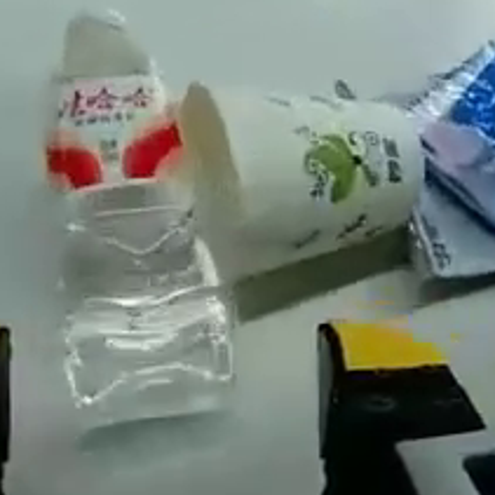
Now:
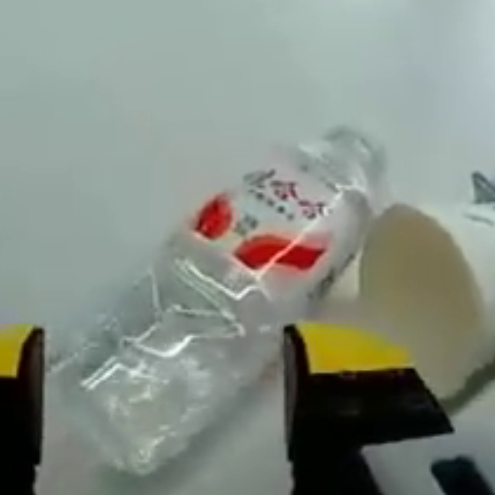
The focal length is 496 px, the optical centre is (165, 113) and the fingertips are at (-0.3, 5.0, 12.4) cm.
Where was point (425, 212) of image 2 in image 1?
[207, 86]
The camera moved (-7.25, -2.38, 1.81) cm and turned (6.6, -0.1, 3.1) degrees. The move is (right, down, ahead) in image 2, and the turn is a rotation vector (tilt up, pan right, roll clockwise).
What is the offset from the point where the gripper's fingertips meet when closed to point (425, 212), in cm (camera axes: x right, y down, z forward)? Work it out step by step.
Match in image 1: (207, 86)
Lens distortion: too large to triangulate
Estimated depth: about 14.8 cm
Right of the camera: about 8.8 cm
Down from the camera: about 3.3 cm
Offset = (right, down, depth) - fingertips = (8.8, 3.3, 14.8) - (-0.3, 5.0, 12.4) = (9.1, -1.7, 2.4) cm
Between the fingers? no
